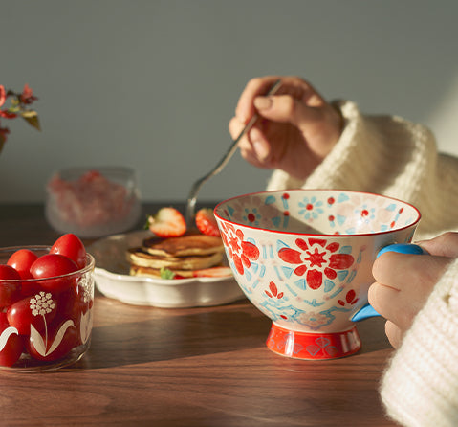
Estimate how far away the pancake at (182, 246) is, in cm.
72.3
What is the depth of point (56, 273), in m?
0.46
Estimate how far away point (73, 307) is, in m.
0.46
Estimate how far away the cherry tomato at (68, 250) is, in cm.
49.4
